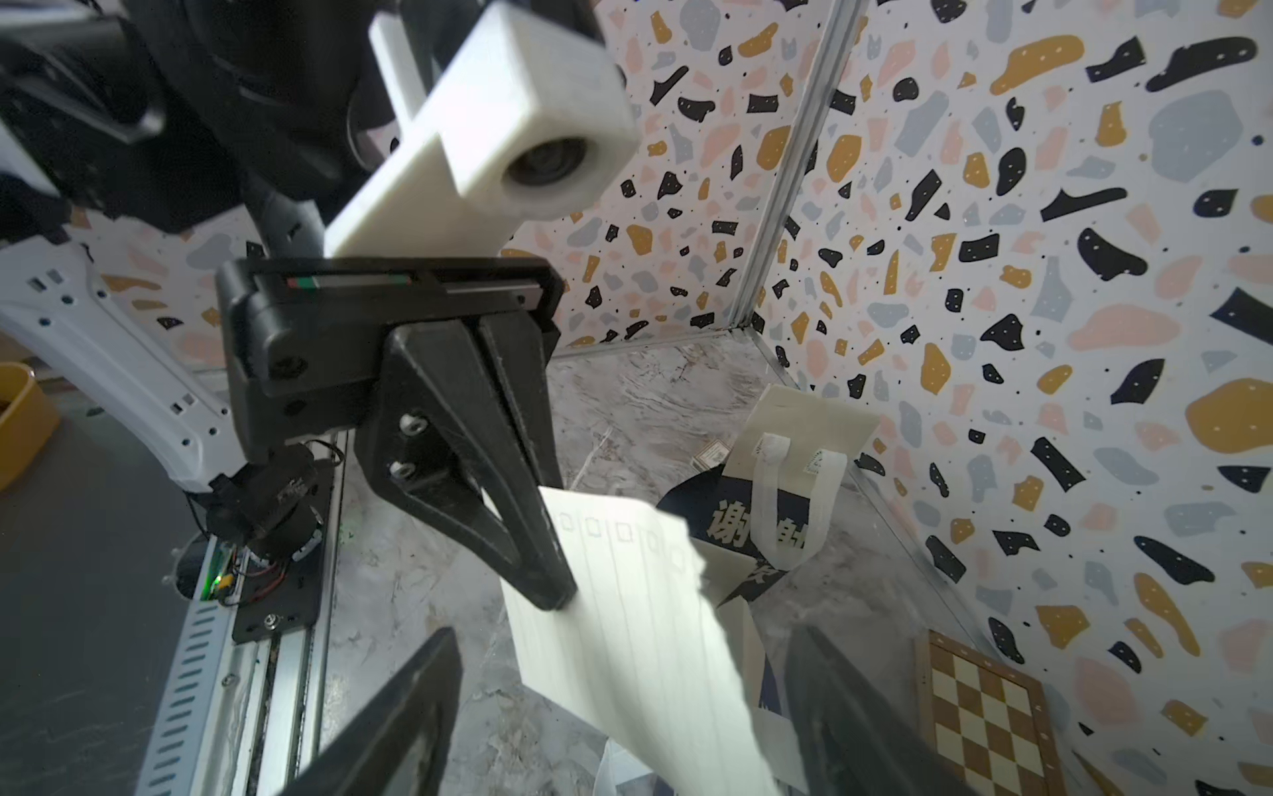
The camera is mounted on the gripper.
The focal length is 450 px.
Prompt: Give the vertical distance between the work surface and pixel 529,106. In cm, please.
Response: 49.6 cm

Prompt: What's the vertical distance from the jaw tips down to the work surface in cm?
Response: 41.8 cm

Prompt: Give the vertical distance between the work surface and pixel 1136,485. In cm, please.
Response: 23.2 cm

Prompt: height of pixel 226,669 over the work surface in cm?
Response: 0.0 cm

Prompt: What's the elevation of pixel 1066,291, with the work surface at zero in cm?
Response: 33.1 cm

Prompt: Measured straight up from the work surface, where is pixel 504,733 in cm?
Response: 0.0 cm

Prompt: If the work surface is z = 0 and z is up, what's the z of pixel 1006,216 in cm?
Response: 36.0 cm

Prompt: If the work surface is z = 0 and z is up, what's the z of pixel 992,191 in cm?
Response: 37.2 cm

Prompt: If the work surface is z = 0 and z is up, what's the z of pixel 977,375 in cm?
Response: 21.1 cm

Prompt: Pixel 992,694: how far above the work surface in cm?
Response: 3.1 cm

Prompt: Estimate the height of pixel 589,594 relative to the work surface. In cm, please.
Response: 39.9 cm

